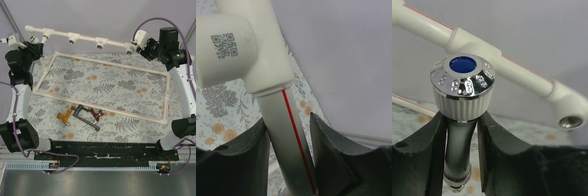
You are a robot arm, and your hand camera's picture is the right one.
Checking the tee socket at 570,121 against the white-knobbed faucet at 463,86, the one nearer my gripper is the white-knobbed faucet.
Straight-line range from the fingertips to the pipe rail at 427,23: 4 in.
